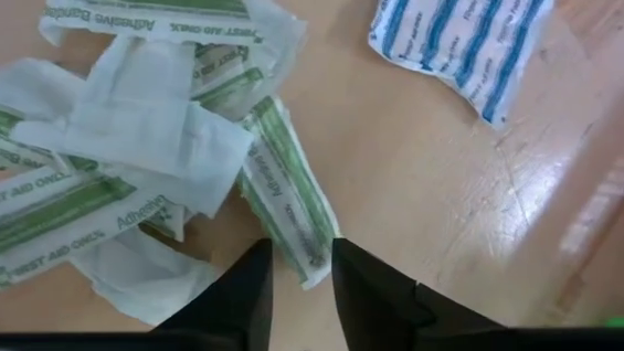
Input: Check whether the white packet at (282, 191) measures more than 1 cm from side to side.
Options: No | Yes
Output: Yes
